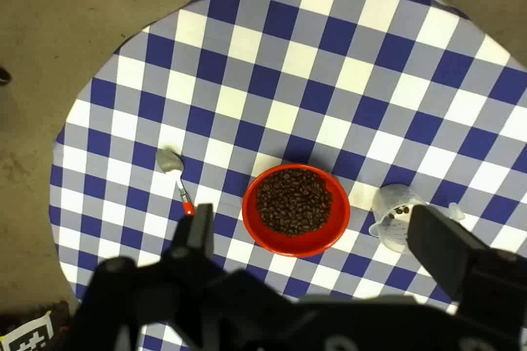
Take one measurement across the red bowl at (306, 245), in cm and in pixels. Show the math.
Real span: about 15.8 cm
Edge pixels: (281, 254), (310, 165)
Span in pixels = sqrt((310 - 281)^2 + (254 - 165)^2) = 94 px
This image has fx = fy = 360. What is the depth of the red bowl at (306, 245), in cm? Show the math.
Distance from the camera = focal length * real span / span in pixels = 360 * 15.8 / 94 = 60.5 cm
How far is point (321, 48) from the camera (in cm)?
49.8
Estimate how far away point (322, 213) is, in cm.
56.8
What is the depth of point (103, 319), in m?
0.085
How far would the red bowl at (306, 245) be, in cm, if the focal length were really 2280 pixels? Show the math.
Distance from the camera = focal length * real span / span in pixels = 2280 * 15.8 / 94 = 383.2 cm
